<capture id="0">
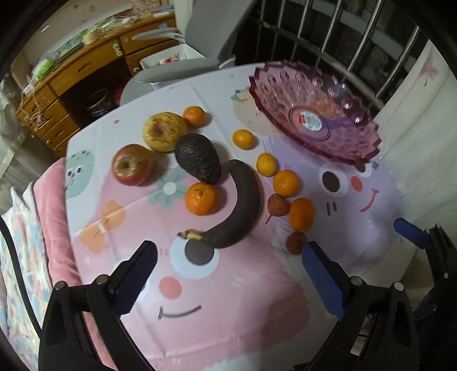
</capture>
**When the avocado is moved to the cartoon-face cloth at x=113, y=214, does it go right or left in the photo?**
left

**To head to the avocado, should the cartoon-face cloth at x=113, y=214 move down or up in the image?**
up

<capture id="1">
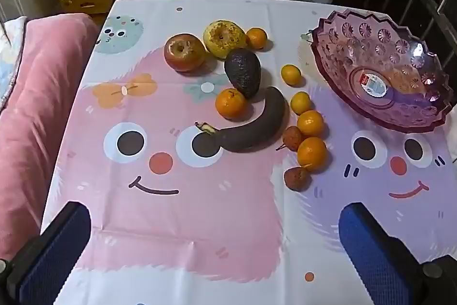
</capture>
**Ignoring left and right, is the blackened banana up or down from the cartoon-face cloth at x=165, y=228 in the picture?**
up

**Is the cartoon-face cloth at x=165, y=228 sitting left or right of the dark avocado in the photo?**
left

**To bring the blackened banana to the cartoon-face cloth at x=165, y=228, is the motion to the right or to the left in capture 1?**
left

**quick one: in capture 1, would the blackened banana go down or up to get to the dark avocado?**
up

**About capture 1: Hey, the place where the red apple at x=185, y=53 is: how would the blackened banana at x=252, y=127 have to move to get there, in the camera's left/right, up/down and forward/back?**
left: 0.098 meters, up: 0.117 meters and forward: 0.052 meters

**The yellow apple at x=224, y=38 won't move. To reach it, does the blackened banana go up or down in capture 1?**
up

